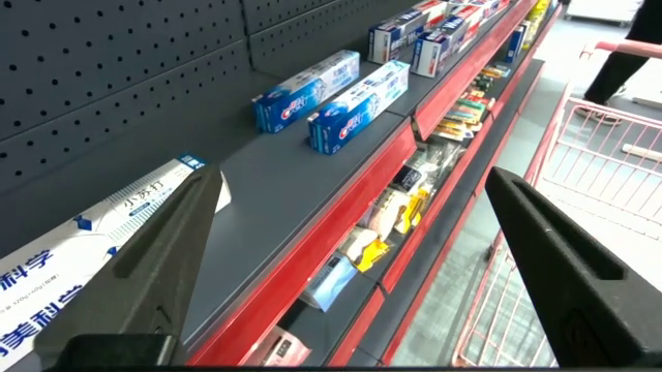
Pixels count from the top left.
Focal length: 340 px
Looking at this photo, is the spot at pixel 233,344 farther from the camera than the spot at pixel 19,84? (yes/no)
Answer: No
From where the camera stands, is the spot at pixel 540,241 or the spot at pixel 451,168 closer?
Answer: The spot at pixel 540,241
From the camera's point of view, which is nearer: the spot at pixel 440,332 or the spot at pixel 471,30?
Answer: The spot at pixel 471,30
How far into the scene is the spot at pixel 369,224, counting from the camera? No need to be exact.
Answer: Roughly 83cm
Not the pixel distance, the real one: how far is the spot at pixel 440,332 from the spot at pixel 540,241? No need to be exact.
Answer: Roughly 126cm
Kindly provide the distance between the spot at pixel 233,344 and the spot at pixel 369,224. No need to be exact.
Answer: Roughly 59cm
